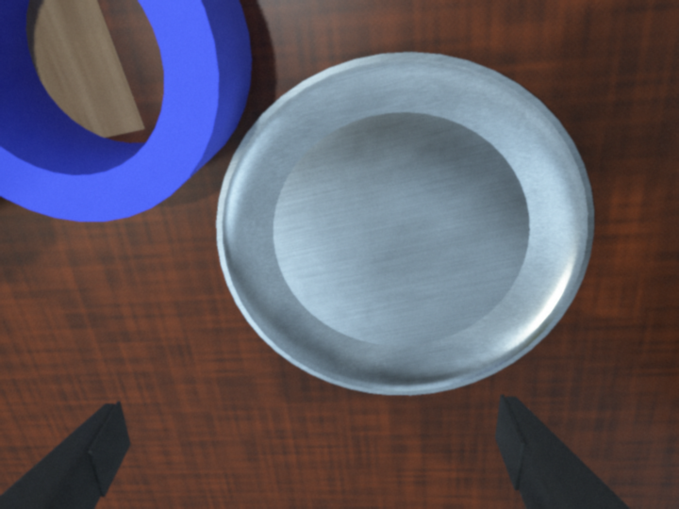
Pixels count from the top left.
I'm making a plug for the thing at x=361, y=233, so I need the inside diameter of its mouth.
roughly 16.0 centimeters
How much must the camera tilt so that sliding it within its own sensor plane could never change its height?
roughly 26 degrees
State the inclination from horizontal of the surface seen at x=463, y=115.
roughly 16 degrees
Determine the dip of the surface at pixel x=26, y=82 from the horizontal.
roughly 90 degrees
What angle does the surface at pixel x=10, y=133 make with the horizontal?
roughly 90 degrees
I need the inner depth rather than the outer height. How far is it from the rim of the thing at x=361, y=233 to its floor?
roughly 1.0 centimeters
